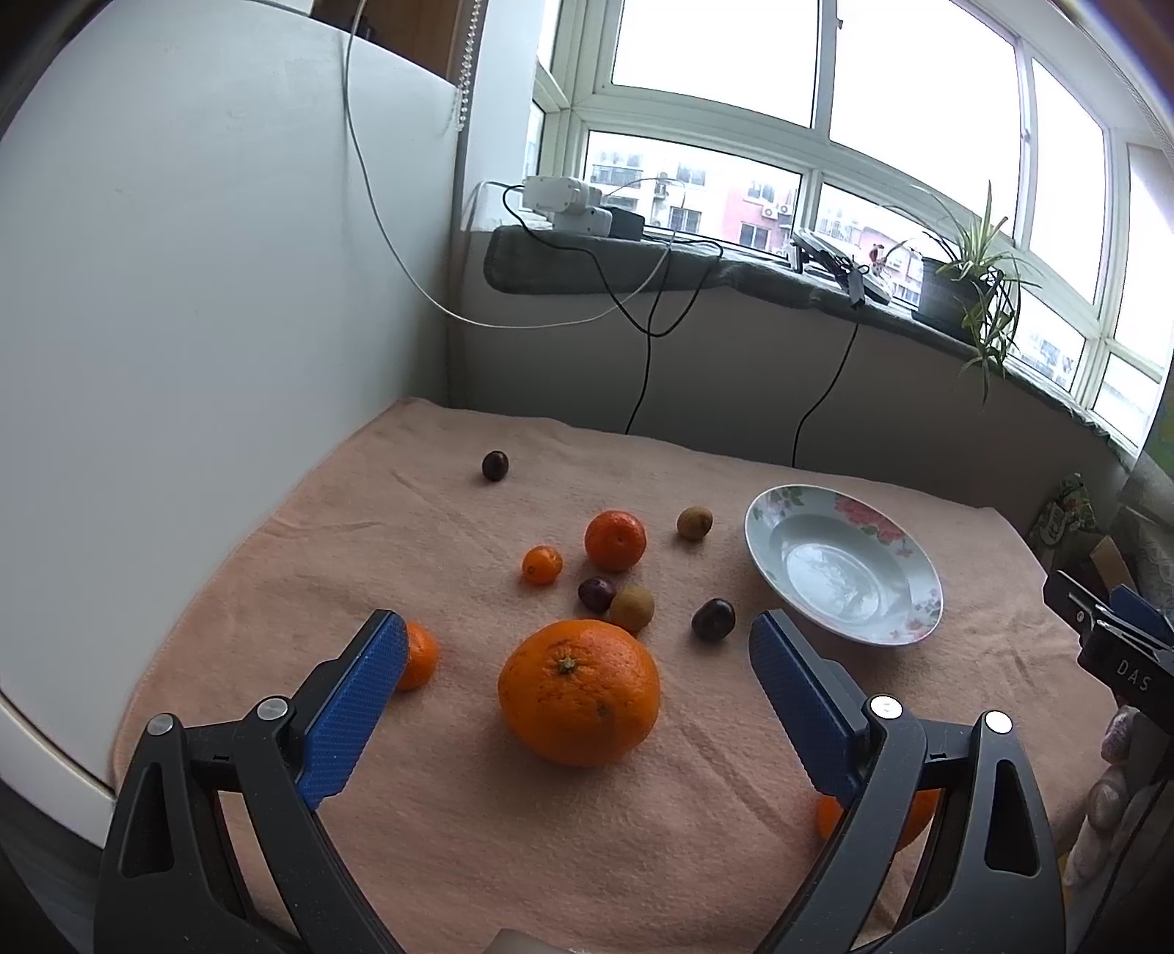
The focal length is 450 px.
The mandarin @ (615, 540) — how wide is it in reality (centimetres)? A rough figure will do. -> 4
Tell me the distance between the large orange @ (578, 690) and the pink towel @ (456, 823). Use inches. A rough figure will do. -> 3
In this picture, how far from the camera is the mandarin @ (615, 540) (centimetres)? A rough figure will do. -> 29
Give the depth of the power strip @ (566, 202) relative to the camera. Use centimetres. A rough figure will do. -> 49
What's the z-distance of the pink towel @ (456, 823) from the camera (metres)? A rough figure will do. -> 0.15
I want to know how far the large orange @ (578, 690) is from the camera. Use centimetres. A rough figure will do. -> 17
